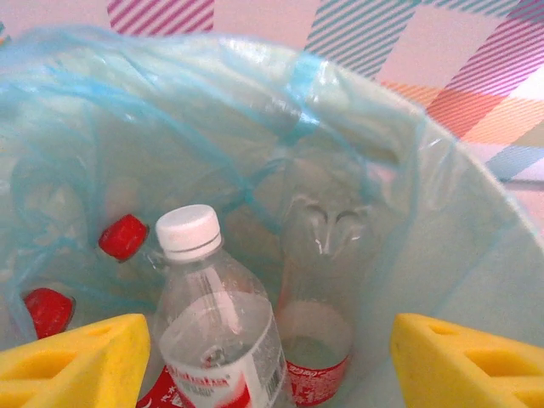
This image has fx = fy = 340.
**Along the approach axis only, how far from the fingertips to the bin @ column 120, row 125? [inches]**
About 3.9 inches.

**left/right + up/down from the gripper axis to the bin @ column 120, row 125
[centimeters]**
7.4 centimeters left, then 3.5 centimeters up.

